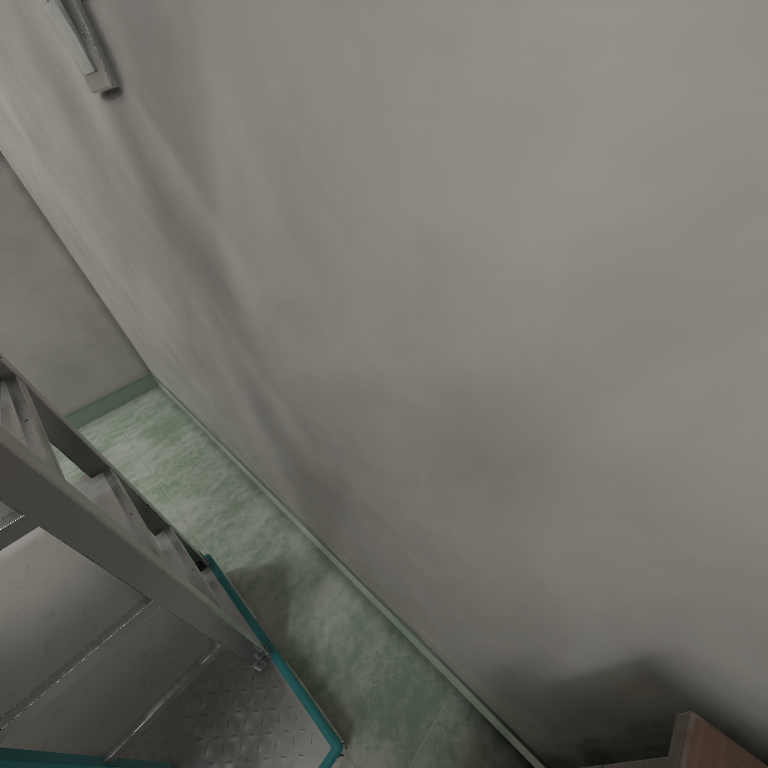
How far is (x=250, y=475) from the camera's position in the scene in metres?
1.428

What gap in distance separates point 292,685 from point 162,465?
116.1 cm

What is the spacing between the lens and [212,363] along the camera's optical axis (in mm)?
828

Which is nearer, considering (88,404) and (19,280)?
(19,280)

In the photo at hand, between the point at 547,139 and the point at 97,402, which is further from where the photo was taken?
the point at 97,402

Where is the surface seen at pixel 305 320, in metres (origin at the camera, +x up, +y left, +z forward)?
(0.073, 0.090, 0.394)

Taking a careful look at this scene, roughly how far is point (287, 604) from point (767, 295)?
130.2 centimetres

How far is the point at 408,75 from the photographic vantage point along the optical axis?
0.176 metres

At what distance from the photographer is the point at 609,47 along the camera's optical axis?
12.5cm

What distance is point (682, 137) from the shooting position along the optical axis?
4.91 inches

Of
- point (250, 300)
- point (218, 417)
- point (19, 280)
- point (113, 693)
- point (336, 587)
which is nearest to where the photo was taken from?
point (250, 300)

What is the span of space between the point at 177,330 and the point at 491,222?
0.929 m

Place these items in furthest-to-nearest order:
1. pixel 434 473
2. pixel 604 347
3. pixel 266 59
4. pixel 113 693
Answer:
pixel 113 693, pixel 434 473, pixel 266 59, pixel 604 347

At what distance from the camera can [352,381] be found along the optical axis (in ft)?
1.300

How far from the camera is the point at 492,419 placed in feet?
0.893

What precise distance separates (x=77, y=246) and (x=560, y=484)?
1765mm

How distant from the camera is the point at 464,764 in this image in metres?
0.806

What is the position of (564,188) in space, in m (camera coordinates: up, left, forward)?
(0.090, -0.083, 0.157)

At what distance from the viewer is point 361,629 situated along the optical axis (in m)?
1.029

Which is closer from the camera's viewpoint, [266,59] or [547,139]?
[547,139]

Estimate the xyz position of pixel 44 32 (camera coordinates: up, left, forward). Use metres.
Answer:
(0.464, 0.448, 0.452)

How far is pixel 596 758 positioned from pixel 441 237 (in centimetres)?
77.9

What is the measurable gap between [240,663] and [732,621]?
1049 mm
